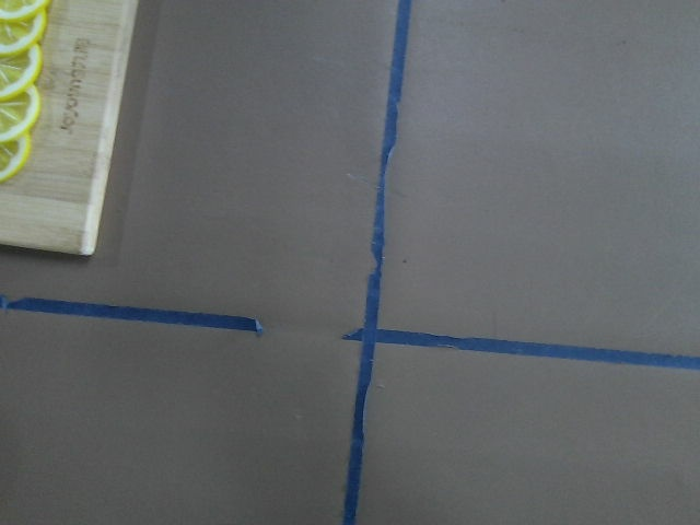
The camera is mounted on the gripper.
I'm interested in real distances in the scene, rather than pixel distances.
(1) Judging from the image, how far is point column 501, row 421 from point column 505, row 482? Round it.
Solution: 5 centimetres
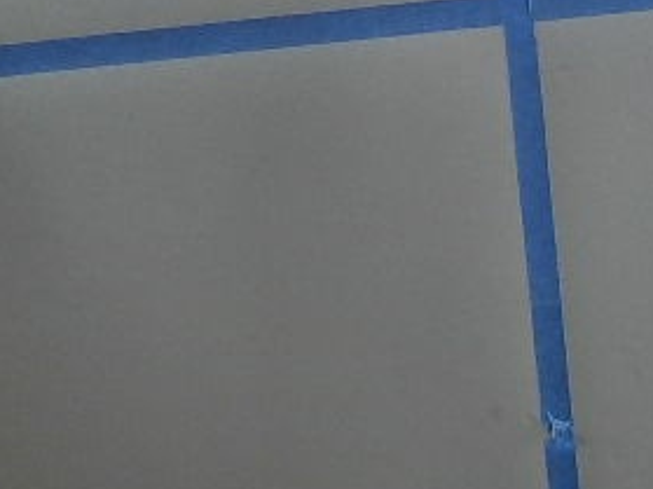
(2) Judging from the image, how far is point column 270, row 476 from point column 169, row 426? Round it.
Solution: 4 centimetres
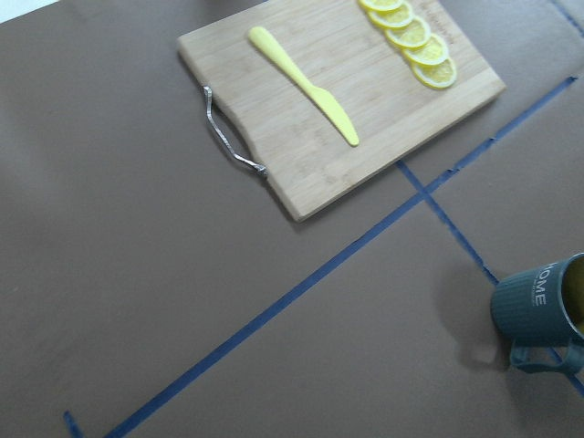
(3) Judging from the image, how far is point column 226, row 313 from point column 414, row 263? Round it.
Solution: 20 centimetres
